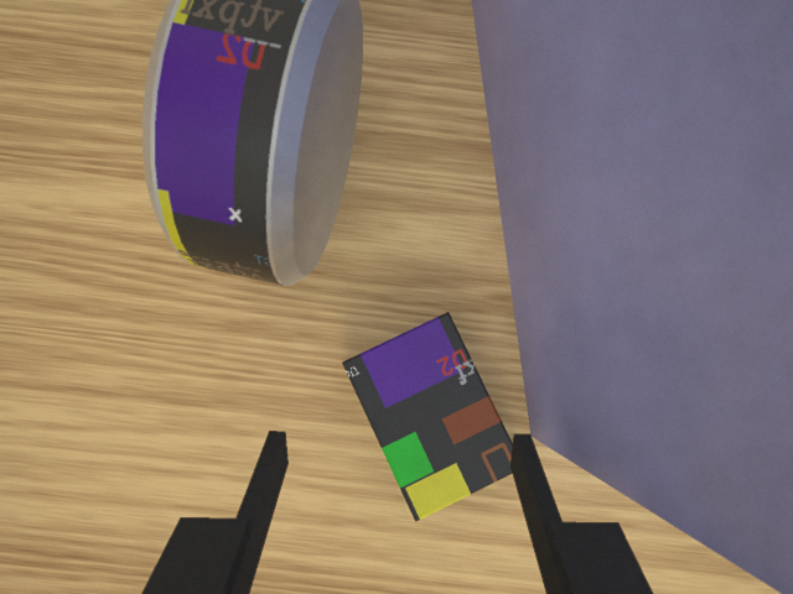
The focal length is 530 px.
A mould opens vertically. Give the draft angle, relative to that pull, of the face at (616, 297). 0°
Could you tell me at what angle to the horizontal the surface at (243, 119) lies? 21°
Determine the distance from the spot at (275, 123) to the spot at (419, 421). 104 mm
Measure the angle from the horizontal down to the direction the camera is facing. 84°
